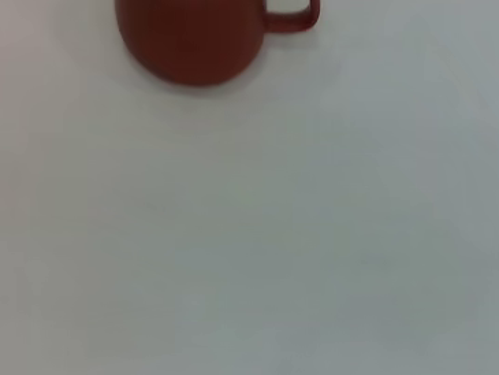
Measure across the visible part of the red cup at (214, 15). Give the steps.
Actual size ≈ 12.8 cm
Opposite edges: (116, 15), (317, 15)
Size in the image = 317 - 116 = 201 px
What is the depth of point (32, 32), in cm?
52.6
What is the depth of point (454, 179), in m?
0.53
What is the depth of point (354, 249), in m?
0.50
